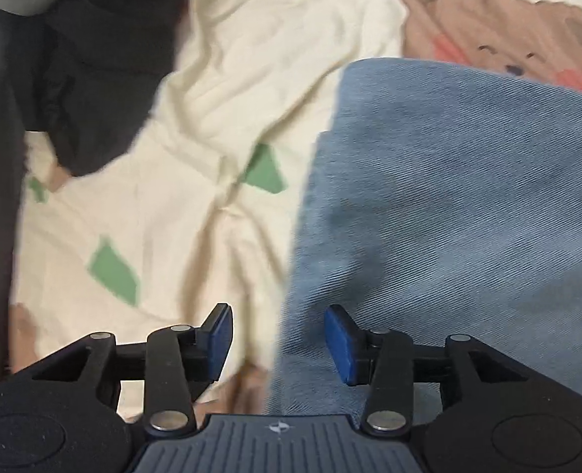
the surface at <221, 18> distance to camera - 32.4 cm
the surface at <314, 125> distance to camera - 28.0 cm
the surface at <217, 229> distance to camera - 28.9 cm
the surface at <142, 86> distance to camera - 32.6 cm
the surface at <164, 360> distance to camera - 7.6 cm
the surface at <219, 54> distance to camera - 31.8 cm
